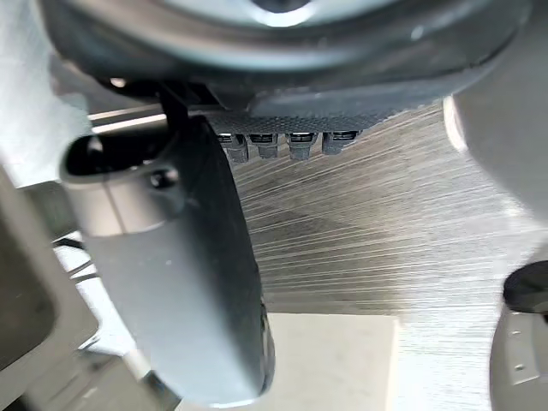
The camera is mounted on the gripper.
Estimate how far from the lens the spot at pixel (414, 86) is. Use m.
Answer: Looks like 0.051 meters.
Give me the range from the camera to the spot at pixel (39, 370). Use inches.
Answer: Roughly 8.1 inches.
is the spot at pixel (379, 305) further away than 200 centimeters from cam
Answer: No.
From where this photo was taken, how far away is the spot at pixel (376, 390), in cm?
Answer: 60.1 centimeters or so.
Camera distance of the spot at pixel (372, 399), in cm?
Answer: I'd estimate 58.5 centimeters.
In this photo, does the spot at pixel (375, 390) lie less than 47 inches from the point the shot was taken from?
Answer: Yes.
